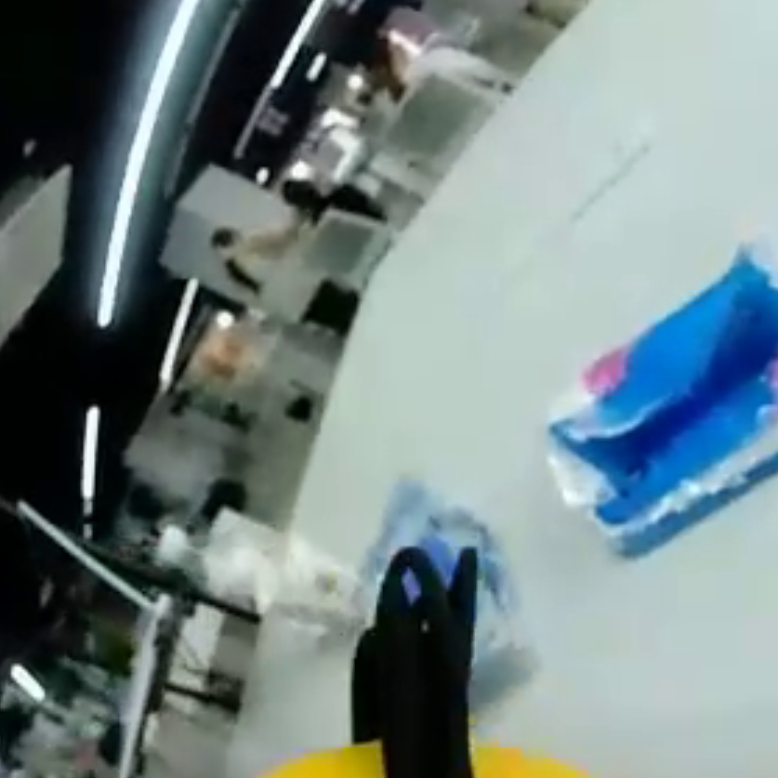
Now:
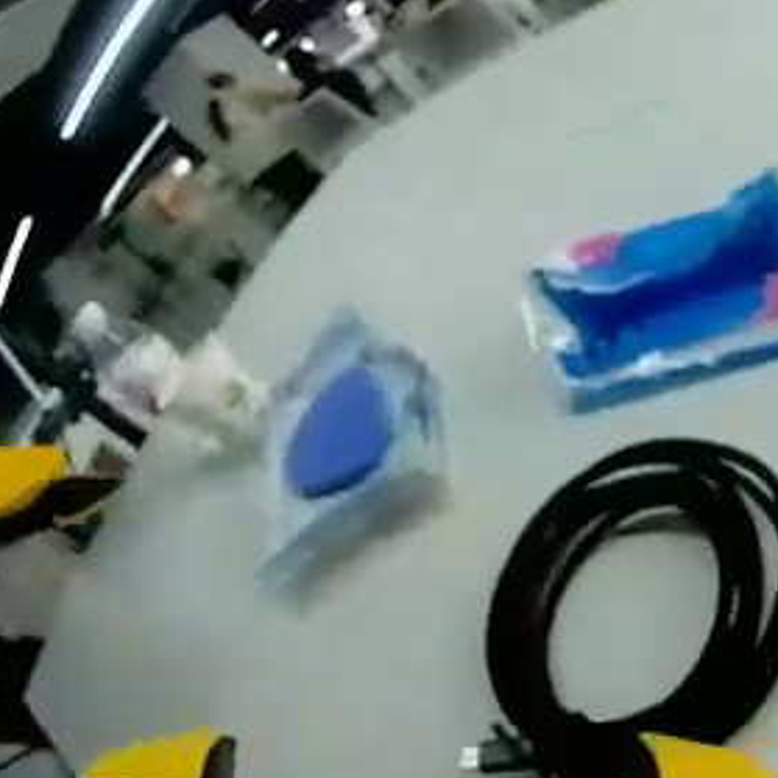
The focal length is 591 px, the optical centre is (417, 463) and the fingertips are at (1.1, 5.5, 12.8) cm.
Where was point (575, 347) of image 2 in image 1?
[609, 493]
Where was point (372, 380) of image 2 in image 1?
[444, 549]
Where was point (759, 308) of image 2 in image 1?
[772, 402]
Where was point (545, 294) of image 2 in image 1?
[567, 448]
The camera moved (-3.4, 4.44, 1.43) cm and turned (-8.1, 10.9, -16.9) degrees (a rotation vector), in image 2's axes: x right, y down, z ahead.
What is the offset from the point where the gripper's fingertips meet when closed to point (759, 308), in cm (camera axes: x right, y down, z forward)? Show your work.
Same point in image 1: (772, 402)
Lens distortion: too large to triangulate
Estimated depth ≈ 19.6 cm
Right of the camera ≈ 13.3 cm
Down from the camera ≈ -6.0 cm
From the fingertips = (right, down, depth) - fingertips = (13.3, -6.0, 19.6) - (1.1, 5.5, 12.8) = (12.2, -11.5, 6.8) cm
Between the fingers? no
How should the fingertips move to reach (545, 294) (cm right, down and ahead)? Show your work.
Same point in image 1: (567, 448)
Lens distortion: too large to triangulate
Estimated depth ≈ 25.5 cm
Right of the camera ≈ 5.8 cm
Down from the camera ≈ -7.6 cm
From the fingertips = (right, down, depth) - fingertips = (5.8, -7.6, 25.5) - (1.1, 5.5, 12.8) = (4.7, -13.1, 12.7) cm
Between the fingers? no
